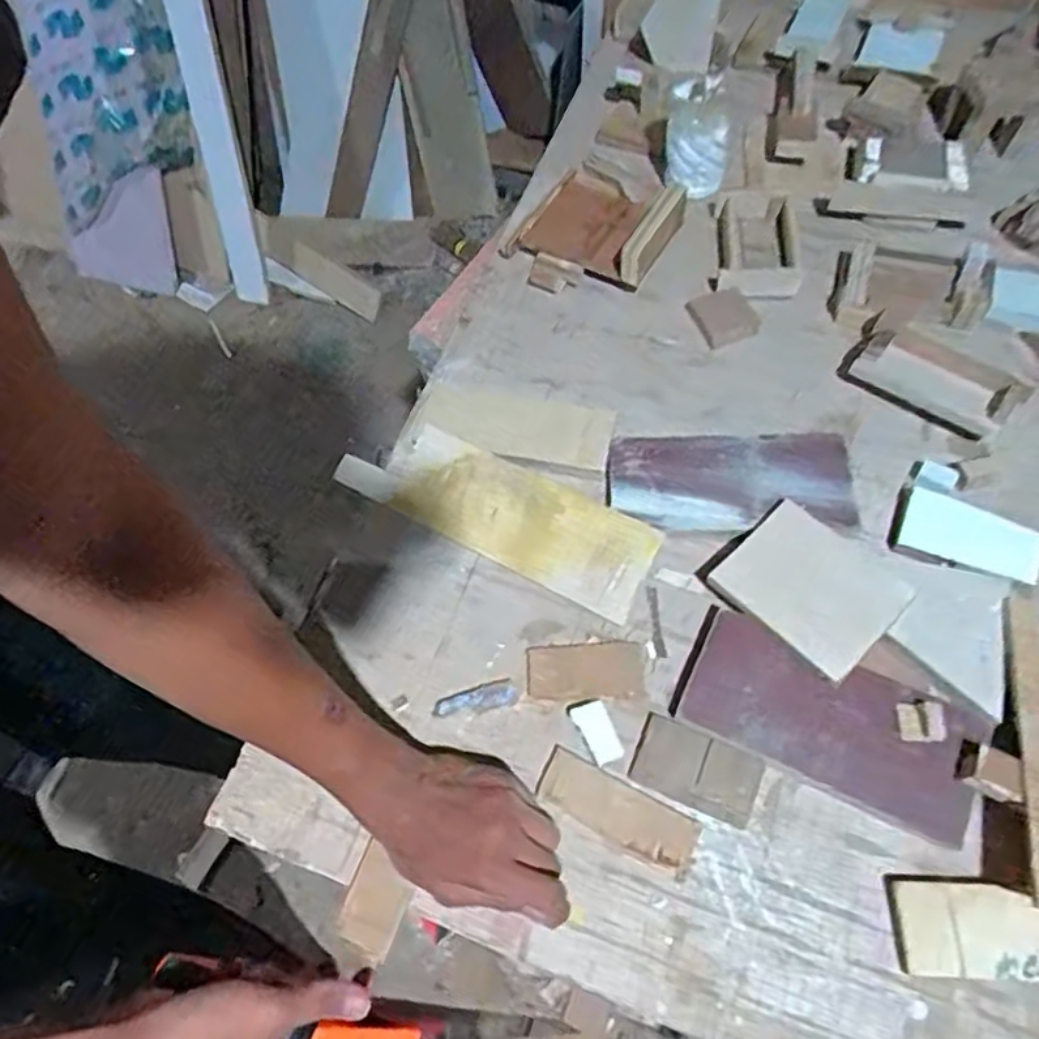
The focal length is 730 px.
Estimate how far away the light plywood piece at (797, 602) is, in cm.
54.2
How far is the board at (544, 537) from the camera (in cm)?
60.6
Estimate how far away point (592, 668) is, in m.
0.551
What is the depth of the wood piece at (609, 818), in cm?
50.1
